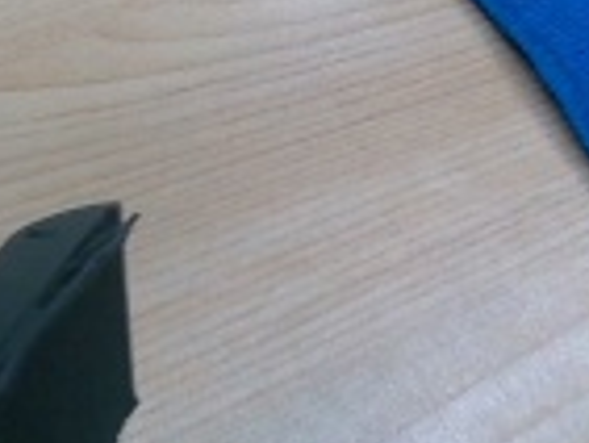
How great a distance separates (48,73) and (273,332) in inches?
2.83

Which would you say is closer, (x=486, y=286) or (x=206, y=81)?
(x=486, y=286)

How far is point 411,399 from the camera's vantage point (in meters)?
0.148

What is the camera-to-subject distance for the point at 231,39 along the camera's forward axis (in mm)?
190

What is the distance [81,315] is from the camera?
0.085 m

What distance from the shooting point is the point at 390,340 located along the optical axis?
0.505 feet

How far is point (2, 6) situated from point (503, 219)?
112 millimetres

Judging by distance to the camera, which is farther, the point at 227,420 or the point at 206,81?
the point at 206,81

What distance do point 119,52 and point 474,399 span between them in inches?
3.88

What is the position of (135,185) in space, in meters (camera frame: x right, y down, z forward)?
(-0.029, -0.007, 0.168)

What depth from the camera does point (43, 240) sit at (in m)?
0.092

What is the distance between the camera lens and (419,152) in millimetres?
176

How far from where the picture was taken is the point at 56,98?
17.9 centimetres

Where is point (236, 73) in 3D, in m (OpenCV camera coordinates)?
(-0.012, -0.030, 0.185)

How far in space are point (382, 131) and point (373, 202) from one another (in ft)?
0.056

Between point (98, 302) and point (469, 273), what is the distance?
88mm

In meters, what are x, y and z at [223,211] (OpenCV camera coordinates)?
(-0.013, -0.002, 0.166)

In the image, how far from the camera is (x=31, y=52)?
18.5 centimetres

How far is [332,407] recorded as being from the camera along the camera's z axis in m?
0.147

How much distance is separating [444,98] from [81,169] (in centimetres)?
7.3

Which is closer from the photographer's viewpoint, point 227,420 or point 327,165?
point 227,420
